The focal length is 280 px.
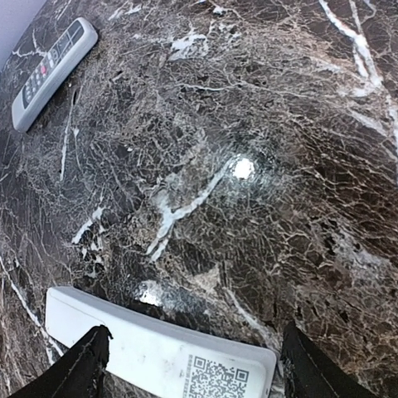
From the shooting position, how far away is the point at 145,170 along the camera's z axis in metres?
0.169

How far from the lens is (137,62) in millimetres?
195

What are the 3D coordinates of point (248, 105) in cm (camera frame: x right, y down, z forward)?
(2.6, -5.0, 14.4)

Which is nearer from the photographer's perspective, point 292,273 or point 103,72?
point 292,273

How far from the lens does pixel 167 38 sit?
184mm

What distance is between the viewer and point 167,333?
0.123m

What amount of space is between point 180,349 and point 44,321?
5.90 inches

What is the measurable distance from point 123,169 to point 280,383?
0.154m

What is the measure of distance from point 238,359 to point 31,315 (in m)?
0.200

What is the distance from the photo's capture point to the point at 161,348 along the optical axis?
12.0cm

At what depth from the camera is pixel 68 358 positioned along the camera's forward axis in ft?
0.222

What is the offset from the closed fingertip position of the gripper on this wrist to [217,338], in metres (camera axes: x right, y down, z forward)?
(0.010, 0.014, 0.030)

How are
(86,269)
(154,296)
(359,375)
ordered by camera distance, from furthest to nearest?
(86,269) → (154,296) → (359,375)

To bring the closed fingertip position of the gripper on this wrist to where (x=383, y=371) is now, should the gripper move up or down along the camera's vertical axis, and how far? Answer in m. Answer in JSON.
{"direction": "down", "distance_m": 0.023}

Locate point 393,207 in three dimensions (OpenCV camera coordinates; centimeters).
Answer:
(8.4, 0.4, 10.3)

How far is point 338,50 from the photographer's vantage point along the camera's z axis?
0.407ft

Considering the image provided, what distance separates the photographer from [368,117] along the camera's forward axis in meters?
0.113

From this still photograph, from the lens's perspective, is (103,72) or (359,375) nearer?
(359,375)

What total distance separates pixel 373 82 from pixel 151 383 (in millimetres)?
183

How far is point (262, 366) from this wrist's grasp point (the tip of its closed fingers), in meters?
0.031

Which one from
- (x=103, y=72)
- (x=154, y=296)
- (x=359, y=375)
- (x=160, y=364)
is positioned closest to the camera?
(x=359, y=375)

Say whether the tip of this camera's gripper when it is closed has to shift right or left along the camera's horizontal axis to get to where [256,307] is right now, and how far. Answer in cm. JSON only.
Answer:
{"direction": "right", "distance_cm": 2.8}

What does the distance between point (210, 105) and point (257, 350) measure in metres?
0.129

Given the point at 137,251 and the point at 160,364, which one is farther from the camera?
the point at 137,251

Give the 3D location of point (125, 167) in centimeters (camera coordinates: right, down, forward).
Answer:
(-4.7, -2.1, 17.8)

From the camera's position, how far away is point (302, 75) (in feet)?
0.434

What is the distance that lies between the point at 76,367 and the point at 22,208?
0.225 m
